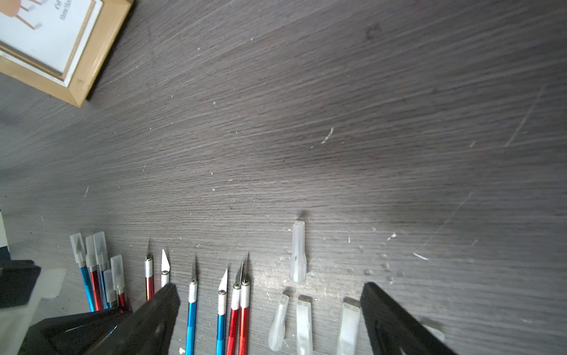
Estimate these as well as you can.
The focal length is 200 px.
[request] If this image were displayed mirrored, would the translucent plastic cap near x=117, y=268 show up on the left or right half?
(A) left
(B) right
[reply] B
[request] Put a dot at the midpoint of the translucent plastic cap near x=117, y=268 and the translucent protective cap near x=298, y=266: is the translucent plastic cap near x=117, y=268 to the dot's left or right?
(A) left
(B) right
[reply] A
